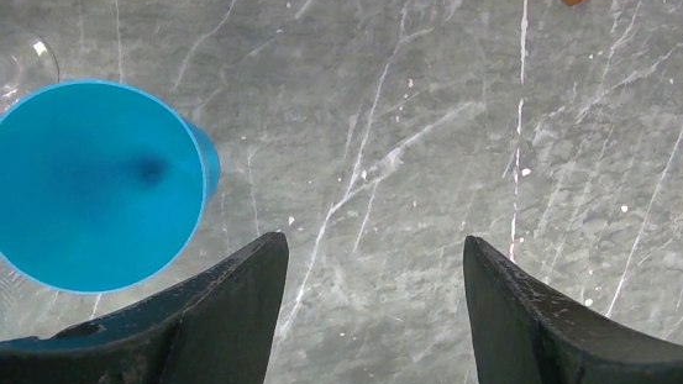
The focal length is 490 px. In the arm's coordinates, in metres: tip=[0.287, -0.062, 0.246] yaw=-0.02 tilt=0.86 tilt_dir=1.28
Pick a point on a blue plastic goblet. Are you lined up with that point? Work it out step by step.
Blue plastic goblet: at (99, 183)
Where the gripper would land if lowered vertically: (312, 196)
Offset right in the image ≈ -0.124 m
Offset up in the image ≈ 0.016 m
Image right, in the arm's axes = (cos(yaw), sin(yaw)) = (cos(-0.02), sin(-0.02)) = (1.000, -0.020)
Image up, in the arm's axes = (-sin(yaw), cos(yaw)) = (0.020, 1.000)
Move = offset right × image right + offset up × image up = -0.124 × (1.000, -0.020) + 0.016 × (0.020, 1.000) = (-0.124, 0.018) m
New position = tip + move = (0.287, -0.062) + (-0.124, 0.018) = (0.163, -0.044) m
Length of the move = √((-0.124)² + 0.018²) = 0.125 m
Lined up (within 0.02 m)? 0.125 ≥ 0.02, so no
